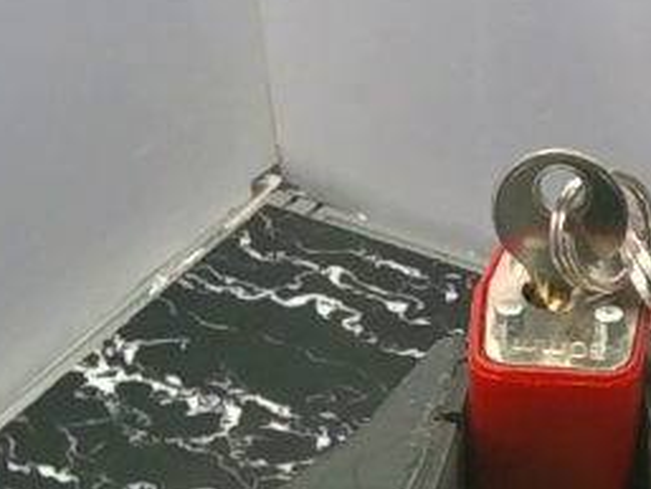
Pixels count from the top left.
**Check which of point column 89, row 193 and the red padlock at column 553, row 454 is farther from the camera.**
point column 89, row 193

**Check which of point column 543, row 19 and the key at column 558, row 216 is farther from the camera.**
point column 543, row 19

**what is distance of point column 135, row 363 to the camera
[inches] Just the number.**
37.3

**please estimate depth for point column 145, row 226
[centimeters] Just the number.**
101.6

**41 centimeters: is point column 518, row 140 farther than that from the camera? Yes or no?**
yes

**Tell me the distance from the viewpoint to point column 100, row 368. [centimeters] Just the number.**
94.8

